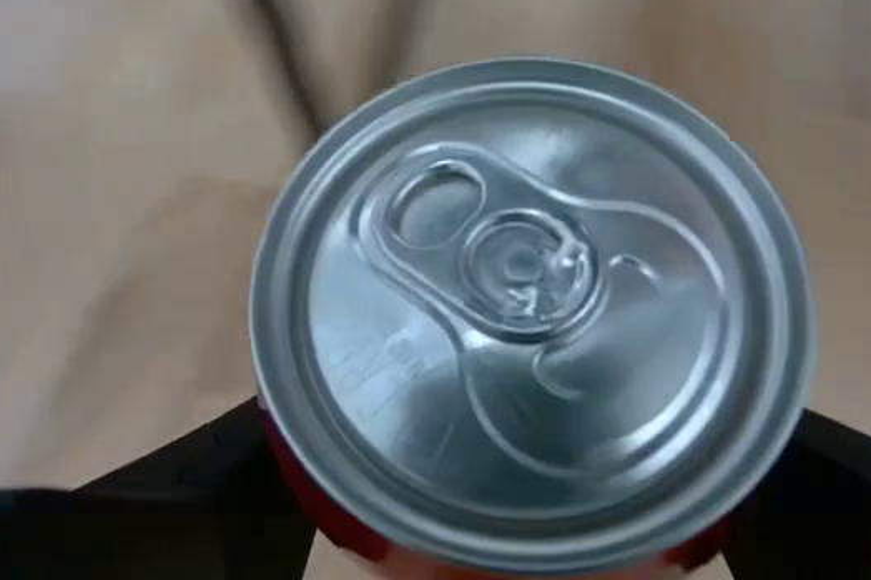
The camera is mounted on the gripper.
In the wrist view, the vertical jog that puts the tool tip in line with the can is 1.1 inches up.
